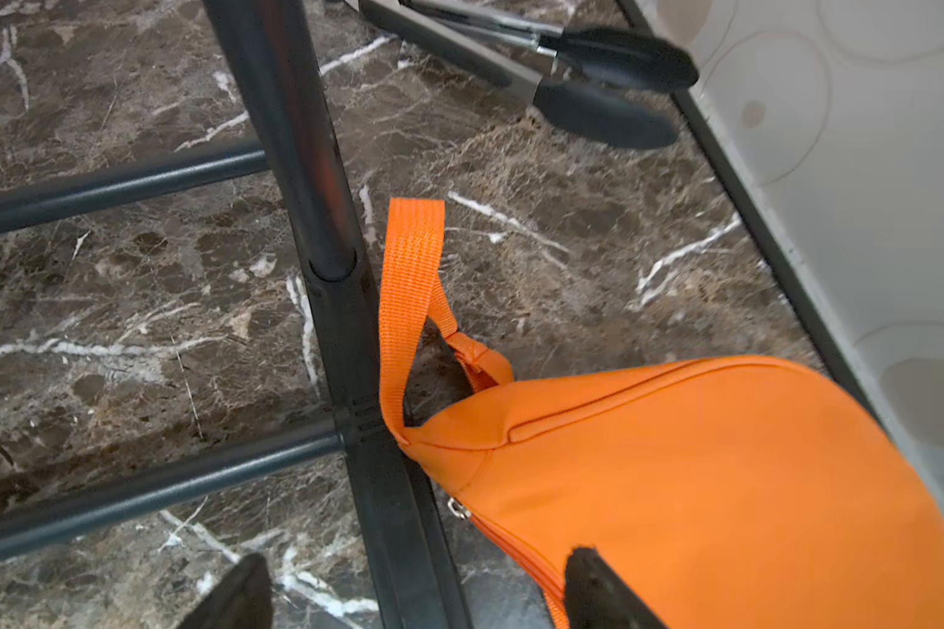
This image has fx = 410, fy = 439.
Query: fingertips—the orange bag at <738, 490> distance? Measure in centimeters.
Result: 16.8 cm
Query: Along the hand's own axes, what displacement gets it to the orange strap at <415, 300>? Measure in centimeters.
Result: left by 0.3 cm / up by 2.0 cm / forward by 10.7 cm
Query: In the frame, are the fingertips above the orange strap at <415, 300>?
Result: no
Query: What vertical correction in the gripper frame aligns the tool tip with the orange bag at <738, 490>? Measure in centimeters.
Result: down by 5.1 cm
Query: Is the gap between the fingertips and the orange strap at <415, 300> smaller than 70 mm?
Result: no
